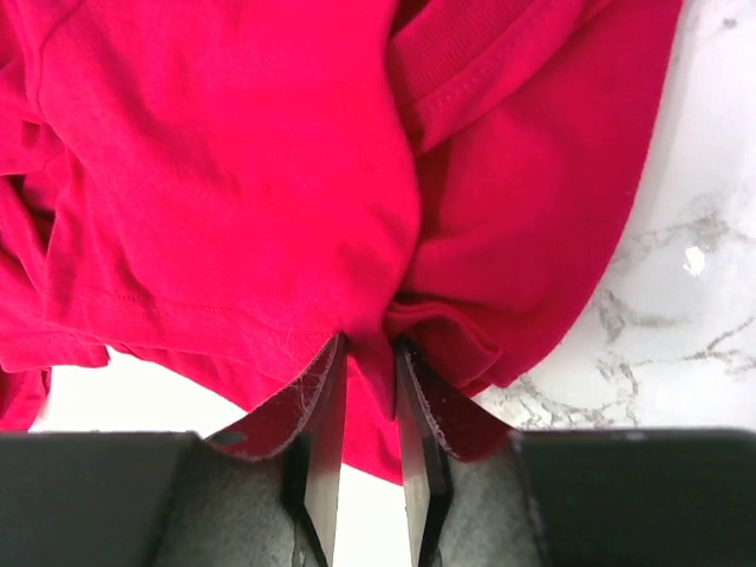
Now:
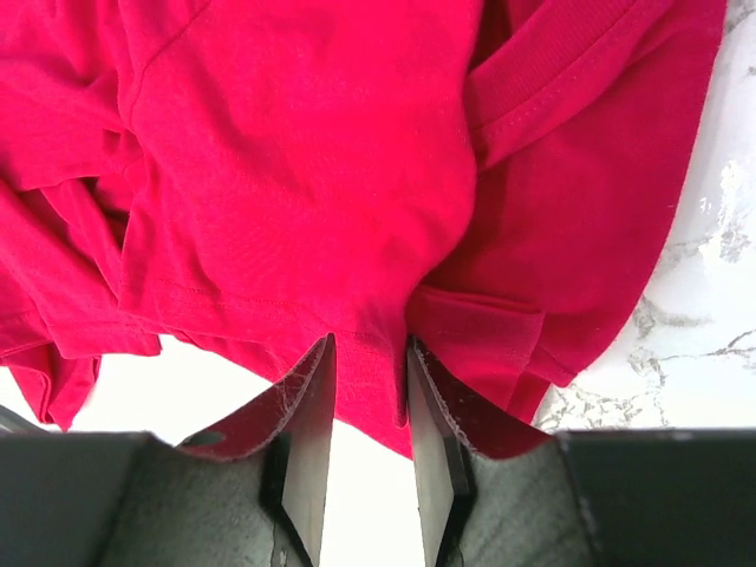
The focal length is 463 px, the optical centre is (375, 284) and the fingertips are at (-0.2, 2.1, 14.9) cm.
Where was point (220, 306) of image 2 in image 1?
[154, 314]
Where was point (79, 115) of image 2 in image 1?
out of view
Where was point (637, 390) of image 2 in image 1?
[607, 399]
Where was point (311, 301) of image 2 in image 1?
[252, 307]
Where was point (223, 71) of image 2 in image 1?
[131, 47]
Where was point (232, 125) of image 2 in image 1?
[145, 111]
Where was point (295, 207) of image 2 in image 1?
[222, 202]
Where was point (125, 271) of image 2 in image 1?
[50, 277]
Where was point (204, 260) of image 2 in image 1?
[134, 264]
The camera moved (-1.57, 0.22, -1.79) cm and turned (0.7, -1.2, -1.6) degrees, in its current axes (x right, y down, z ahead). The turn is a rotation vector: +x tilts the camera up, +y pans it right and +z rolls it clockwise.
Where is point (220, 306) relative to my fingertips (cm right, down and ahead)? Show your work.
Match in image 1: (154, 314)
Lens distortion: small
Without the rotation = (154, 314) rotated by (-0.7, 1.2, 1.6) degrees = (165, 313)
Shift in x = 165 − 220 = -55 px
Pixels from centre = 165 − 375 = -210 px
Depth = (focal length × move right − pixels from centre × move ahead) ÷ shift = (463 × (-1.57) − (-210) × (-1.79)) ÷ (-55) = (-726.91 − 375.9) ÷ (-55) = -1102.81 ÷ (-55) = 20.1 cm
Right of the camera = (x − centre x) × depth ÷ focal length = (220 − 375) × 20.1 ÷ 463 = -6.7 cm
Down from the camera = (y − centre y) × depth ÷ focal length = (306 − 284) × 20.1 ÷ 463 = 1.0 cm
From the fingertips = (right, down, depth) − fingertips = (-6.7, 1.0, 20.1) − (-0.2, 2.1, 14.9) = (-6.5, -1.1, 5.2) cm
Between the fingers? no
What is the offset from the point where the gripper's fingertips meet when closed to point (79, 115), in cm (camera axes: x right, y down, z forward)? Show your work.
Match in image 1: out of view, so can't triangulate
Depth ≈ 21.4 cm
Right of the camera ≈ -13.9 cm
Down from the camera ≈ -7.9 cm
From the fingertips = (right, down, depth) − fingertips = (-13.9, -7.9, 21.4) − (-0.2, 2.1, 14.9) = (-13.7, -10.0, 6.5) cm
Between the fingers? no
